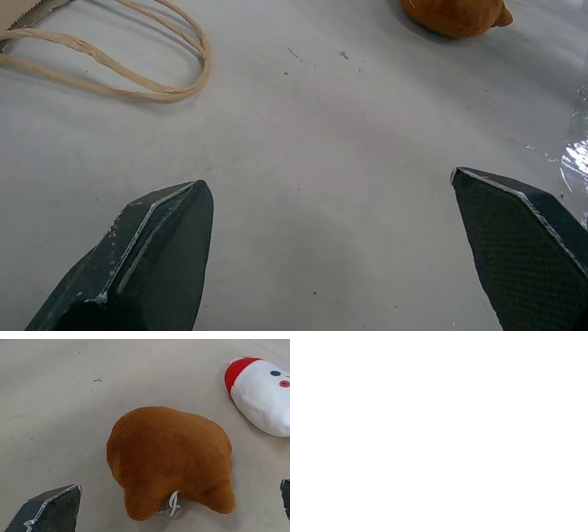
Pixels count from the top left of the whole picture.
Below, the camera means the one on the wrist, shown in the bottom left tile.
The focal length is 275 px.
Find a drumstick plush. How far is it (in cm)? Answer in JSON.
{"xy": [169, 461], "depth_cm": 18.0}
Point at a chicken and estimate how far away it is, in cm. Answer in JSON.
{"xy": [277, 398], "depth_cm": 22.6}
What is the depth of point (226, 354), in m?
0.319
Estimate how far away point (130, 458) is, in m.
0.179
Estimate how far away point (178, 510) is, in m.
0.200
